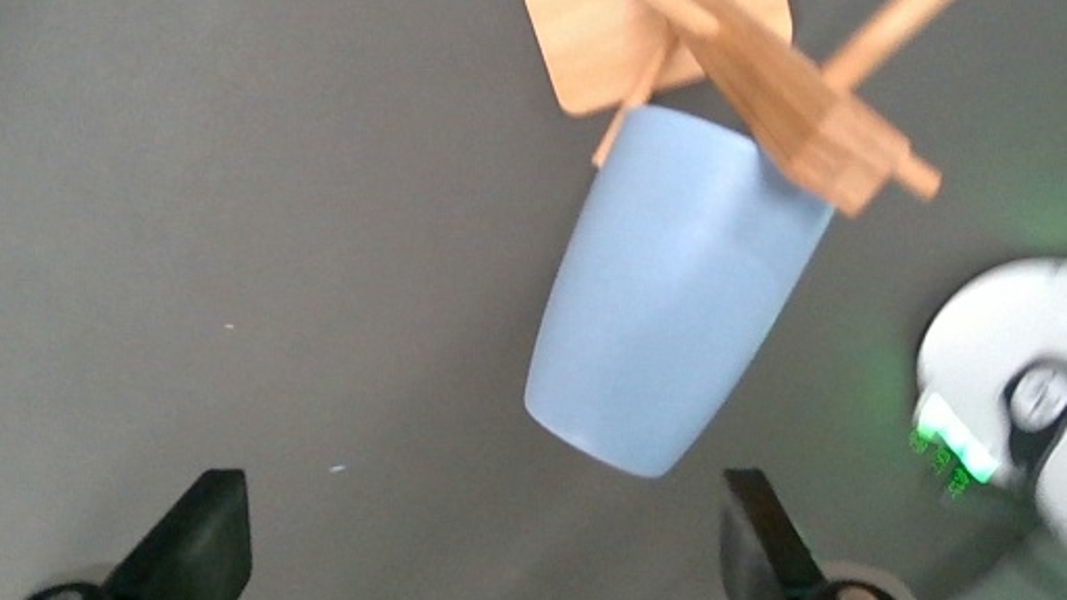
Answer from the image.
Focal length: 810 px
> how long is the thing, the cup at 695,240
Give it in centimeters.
Roughly 10.6 cm.
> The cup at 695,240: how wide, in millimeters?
Roughly 68 mm.
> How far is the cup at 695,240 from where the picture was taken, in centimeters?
Roughly 23.9 cm.
